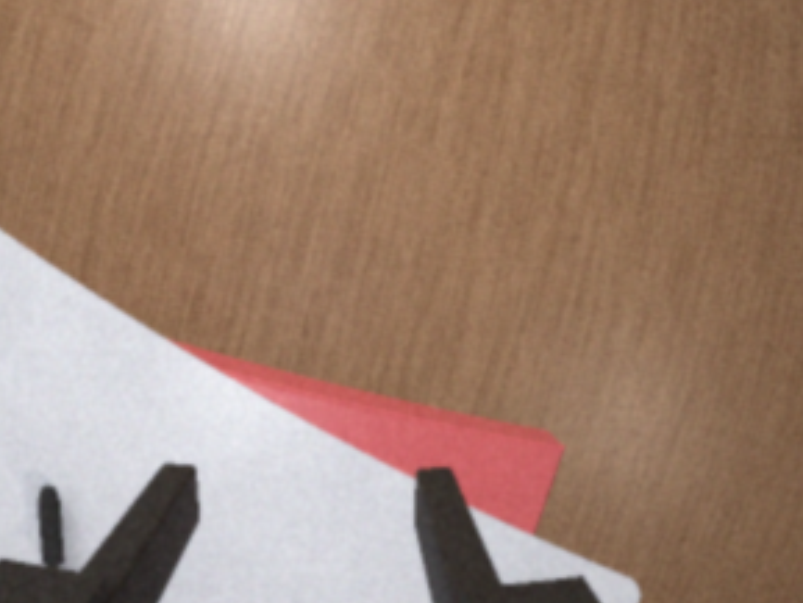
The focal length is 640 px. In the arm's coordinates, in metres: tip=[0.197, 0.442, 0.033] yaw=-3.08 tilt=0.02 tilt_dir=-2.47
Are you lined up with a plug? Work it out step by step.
Plug: pixel (51, 526)
Spot straight below the gripper: (318, 398)
Error right in the image ≈ -0.112 m
Error up in the image ≈ -0.058 m
Image right, in the arm's axes = (cos(yaw), sin(yaw)) = (cos(-3.08), sin(-3.08)) = (-0.998, -0.062)
Image up, in the arm's axes = (-sin(yaw), cos(yaw)) = (0.062, -0.998)
Move = error right × image right + error up × image up = -0.112 × (-0.998, -0.062) + (-0.058) × (0.062, -0.998) = (0.108, 0.065) m
Target = tip + move = (0.197, 0.442) + (0.108, 0.065) = (0.305, 0.507) m
Length of the move = √(0.108² + 0.065²) = 0.126 m
Lined up (within 0.02 m)? 0.126 ≥ 0.02, so no
